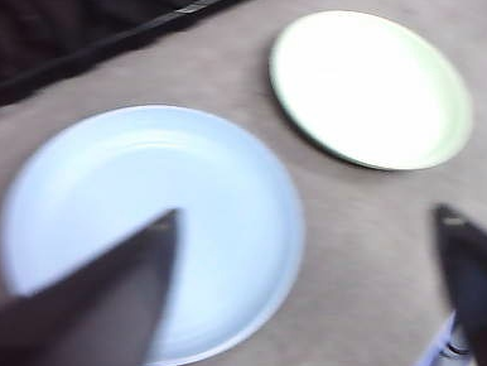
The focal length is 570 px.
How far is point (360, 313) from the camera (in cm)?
42.4
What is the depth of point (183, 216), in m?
0.427
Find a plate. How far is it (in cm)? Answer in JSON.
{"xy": [123, 165], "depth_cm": 43.8}
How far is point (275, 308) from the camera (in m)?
0.407
